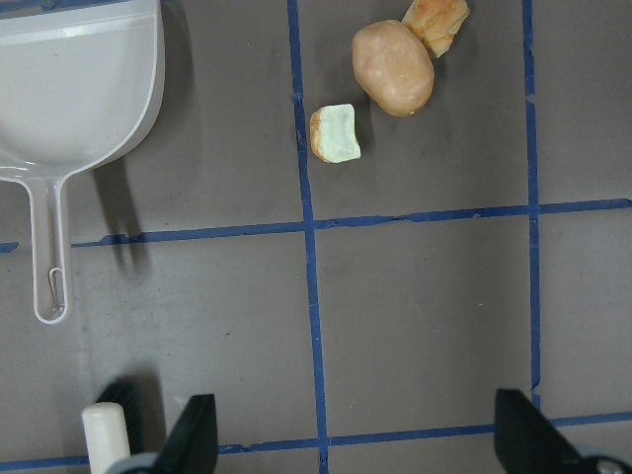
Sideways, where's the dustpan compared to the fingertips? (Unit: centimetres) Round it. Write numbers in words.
Twenty-five centimetres left
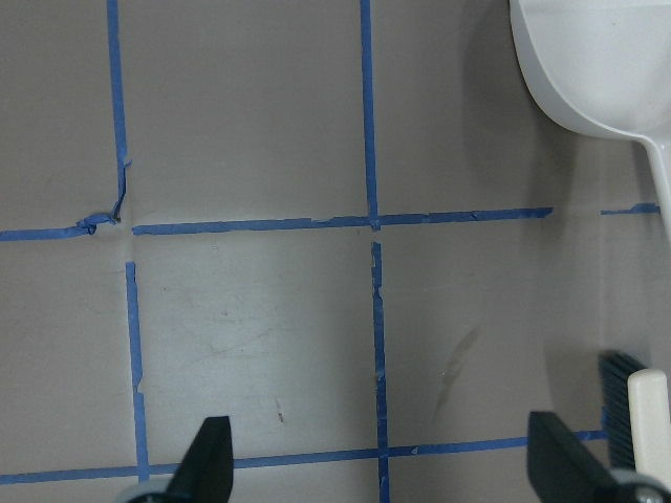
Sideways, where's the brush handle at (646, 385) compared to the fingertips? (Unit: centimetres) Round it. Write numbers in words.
Twenty-eight centimetres right
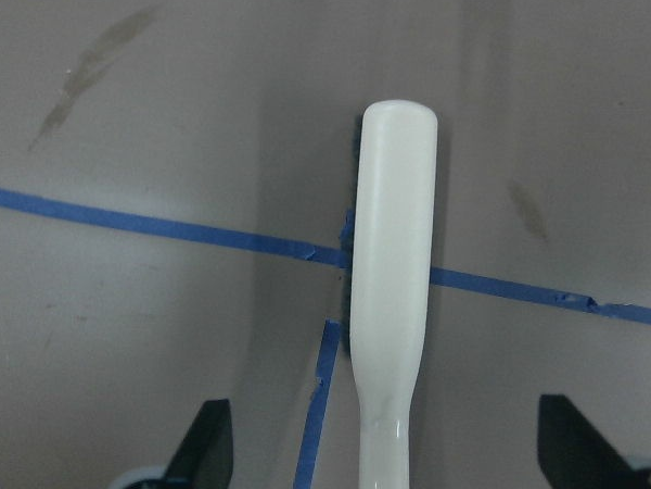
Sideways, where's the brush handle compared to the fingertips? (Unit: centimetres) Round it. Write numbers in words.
One centimetre right
